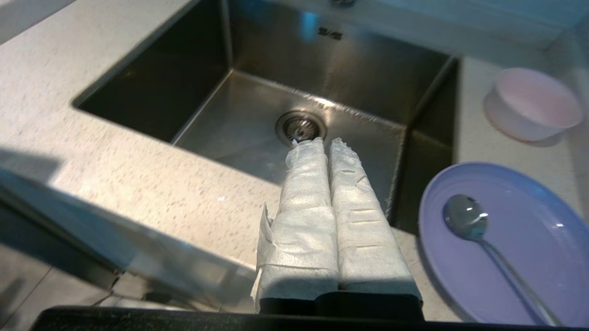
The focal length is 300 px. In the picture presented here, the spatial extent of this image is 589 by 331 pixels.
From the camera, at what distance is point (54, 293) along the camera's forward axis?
979 mm

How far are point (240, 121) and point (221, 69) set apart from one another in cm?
15.4

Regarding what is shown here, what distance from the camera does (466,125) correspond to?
44.1 cm

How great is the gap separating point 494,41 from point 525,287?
49.7 cm

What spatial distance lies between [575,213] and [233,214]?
37.9 cm

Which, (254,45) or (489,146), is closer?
(489,146)

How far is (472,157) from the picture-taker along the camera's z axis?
0.405 m

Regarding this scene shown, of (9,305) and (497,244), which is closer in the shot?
(497,244)

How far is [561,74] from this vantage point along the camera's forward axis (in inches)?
20.07

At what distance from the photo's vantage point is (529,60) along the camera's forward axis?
552mm

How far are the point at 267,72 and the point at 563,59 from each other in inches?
22.91

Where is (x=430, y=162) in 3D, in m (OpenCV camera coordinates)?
(0.215, -0.008, 0.474)

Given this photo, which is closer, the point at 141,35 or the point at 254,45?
the point at 141,35

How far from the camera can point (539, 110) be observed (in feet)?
1.472

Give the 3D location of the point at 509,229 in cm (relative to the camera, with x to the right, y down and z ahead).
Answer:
(24.5, 7.1, 33.7)

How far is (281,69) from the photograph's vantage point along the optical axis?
69.3cm

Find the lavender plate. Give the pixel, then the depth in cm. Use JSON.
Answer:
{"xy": [506, 244], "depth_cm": 32.7}

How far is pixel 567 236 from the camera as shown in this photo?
32.6cm
